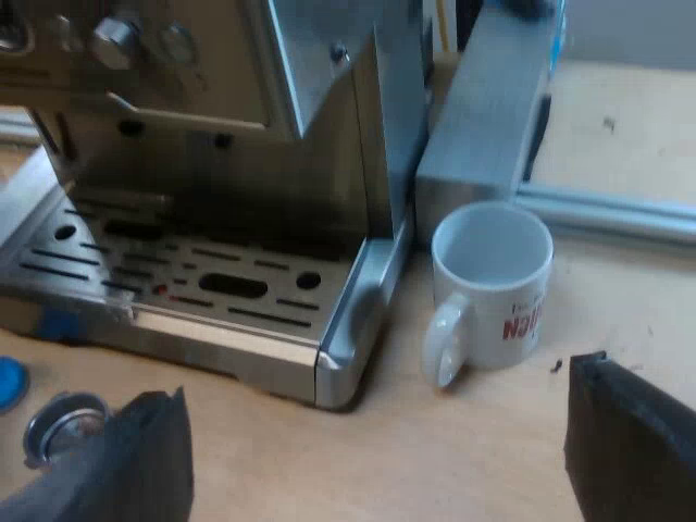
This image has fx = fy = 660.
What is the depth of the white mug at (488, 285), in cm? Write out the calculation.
Actual span ≈ 12.2 cm
Opposite edges: (482, 366), (496, 202)
Span in the image = √((496 − 482)² + (366 − 202)²) = 165 px
Distance from the camera = focal length × actual span / span in the image = 660 × 12.2 / 165 = 48.8 cm
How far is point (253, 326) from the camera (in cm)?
47.7
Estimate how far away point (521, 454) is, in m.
0.46
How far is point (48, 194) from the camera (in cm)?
60.7
